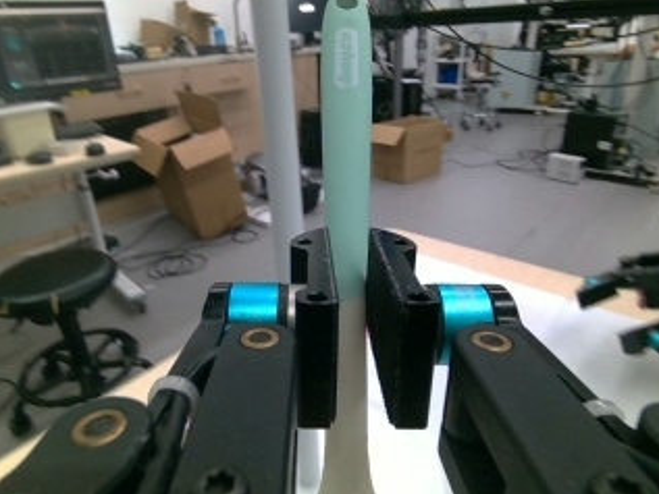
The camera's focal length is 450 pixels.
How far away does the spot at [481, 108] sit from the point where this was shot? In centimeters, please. 495.4cm
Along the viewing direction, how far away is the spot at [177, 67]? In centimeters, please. 251.0cm
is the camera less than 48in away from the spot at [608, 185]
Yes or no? no
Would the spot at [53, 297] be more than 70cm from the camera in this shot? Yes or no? yes
